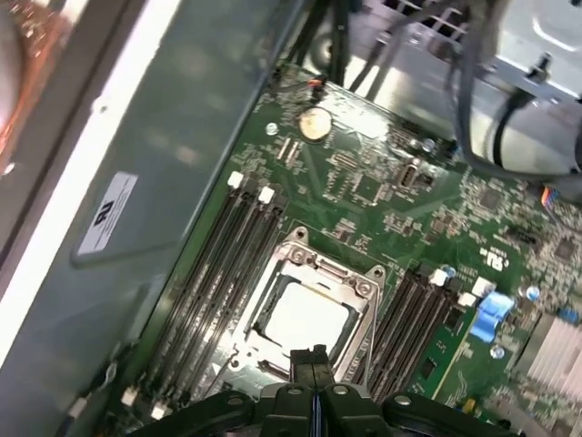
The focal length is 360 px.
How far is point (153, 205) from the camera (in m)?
0.156
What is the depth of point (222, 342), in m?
0.232
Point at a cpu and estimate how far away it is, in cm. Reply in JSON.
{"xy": [306, 320], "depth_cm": 22.3}
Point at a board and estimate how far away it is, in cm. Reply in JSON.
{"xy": [364, 196], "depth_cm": 23.1}
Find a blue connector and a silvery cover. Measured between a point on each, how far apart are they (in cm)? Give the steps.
Blue connector: at (491, 314), depth ≈ 22.8 cm
Silvery cover: at (339, 270), depth ≈ 22.5 cm
Gap across the image ≈ 10.2 cm
Depth gap = 22.8 - 22.5 = 0.3 cm
Straight-line distance = √(gap across the image² + depth gap²) = √(10.2² + 0.3²) = 10.2 cm
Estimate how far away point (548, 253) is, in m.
0.231
